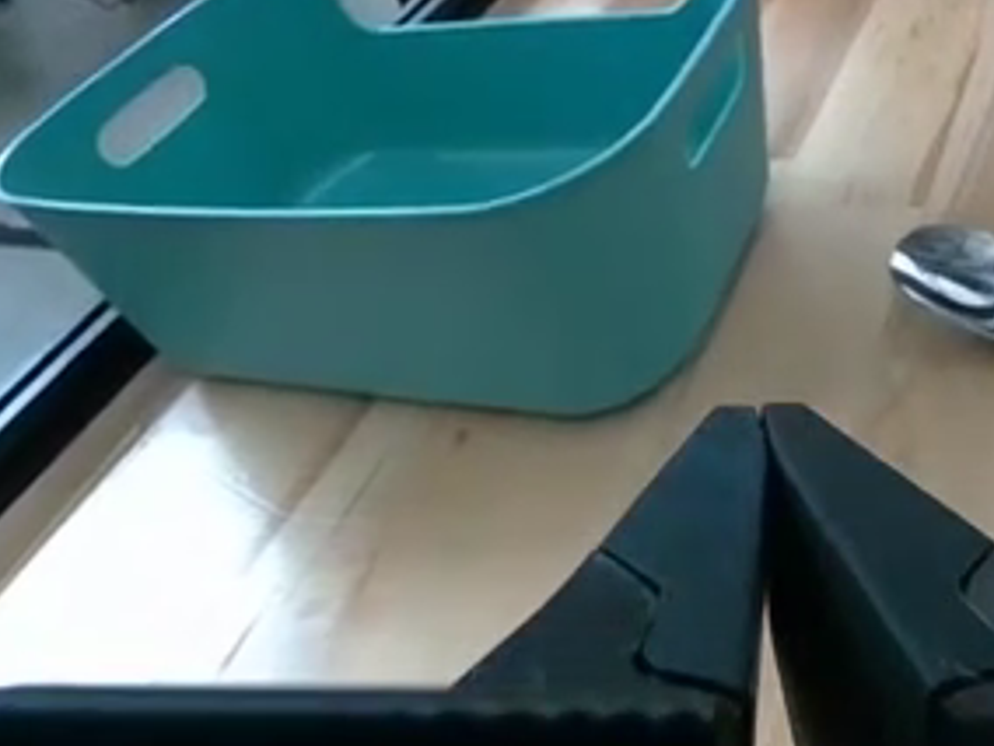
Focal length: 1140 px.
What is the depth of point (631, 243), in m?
0.258
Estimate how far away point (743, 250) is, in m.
0.332
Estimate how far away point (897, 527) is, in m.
0.078
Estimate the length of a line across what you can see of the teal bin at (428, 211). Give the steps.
Actual size ≈ 19.2 cm
Opposite edges: (40, 227), (765, 154)
Apparent size = √((765 − 40)² + (227 − 154)²) = 729 px
